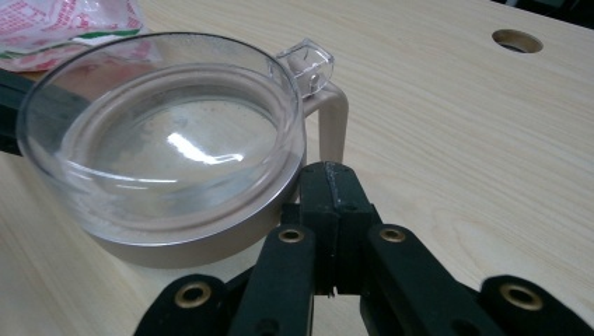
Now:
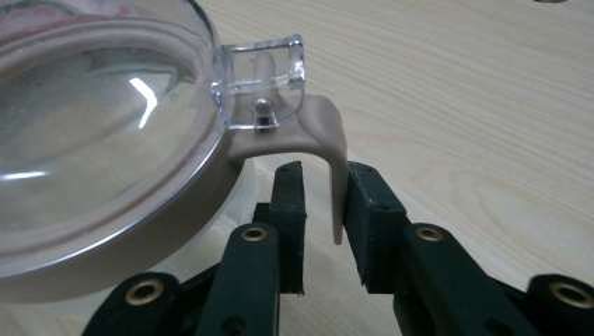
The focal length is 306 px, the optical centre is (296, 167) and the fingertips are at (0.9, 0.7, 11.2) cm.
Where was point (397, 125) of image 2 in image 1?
[386, 163]
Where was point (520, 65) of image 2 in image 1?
[496, 110]
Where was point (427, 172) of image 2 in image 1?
[412, 208]
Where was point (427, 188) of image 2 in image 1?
[411, 223]
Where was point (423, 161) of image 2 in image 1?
[409, 198]
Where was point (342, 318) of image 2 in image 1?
out of view
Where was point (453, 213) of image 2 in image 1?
[432, 246]
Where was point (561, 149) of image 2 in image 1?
[528, 190]
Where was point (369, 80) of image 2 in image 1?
[363, 120]
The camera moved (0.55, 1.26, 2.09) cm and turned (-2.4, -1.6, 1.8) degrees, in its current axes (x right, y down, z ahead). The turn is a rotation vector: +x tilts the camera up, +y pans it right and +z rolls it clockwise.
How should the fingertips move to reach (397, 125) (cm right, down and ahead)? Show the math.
Same point in image 1: (386, 163)
Lens distortion: small
Corrected for the turn = (386, 163) rotated by (2.4, 1.6, -1.8) degrees = (395, 147)
Disparity in y = 147 - 125 = 22 px
Pixels from centre = 147 - 167 = -20 px
Depth = (focal length × move down - pixels from centre × move ahead) / disparity = (306 × 1.26 - (-20) × 2.09) / 22 = (385.56 - (-41.8)) / 22 = 427.36 / 22 = 19.4 cm
Right of the camera = (x - centre x) × depth / focal length = (397 - 296) × 19.4 / 306 = 6.4 cm
Down from the camera = (y - centre y) × depth / focal length = (125 - 167) × 19.4 / 306 = -2.7 cm
From the fingertips = (right, down, depth) - fingertips = (6.4, -2.7, 19.4) - (0.9, 0.7, 11.2) = (5.5, -3.4, 8.2) cm
Between the fingers? no
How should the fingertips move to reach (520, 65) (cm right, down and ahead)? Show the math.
Same point in image 1: (496, 110)
Lens distortion: small
Corrected for the turn = (496, 110) rotated by (2.4, 1.6, -1.8) degrees = (508, 89)
Disparity in y = 89 - 65 = 24 px
Pixels from centre = 89 - 167 = -78 px
Depth = (focal length × move down - pixels from centre × move ahead) / disparity = (306 × 1.26 - (-78) × 2.09) / 24 = (385.56 - (-163.02)) / 24 = 548.58 / 24 = 22.9 cm
Right of the camera ≈ 17.0 cm
Down from the camera ≈ -7.8 cm
From the fingertips = (right, down, depth) - fingertips = (17.0, -7.8, 22.9) - (0.9, 0.7, 11.2) = (16.1, -8.5, 11.7) cm
Between the fingers? no
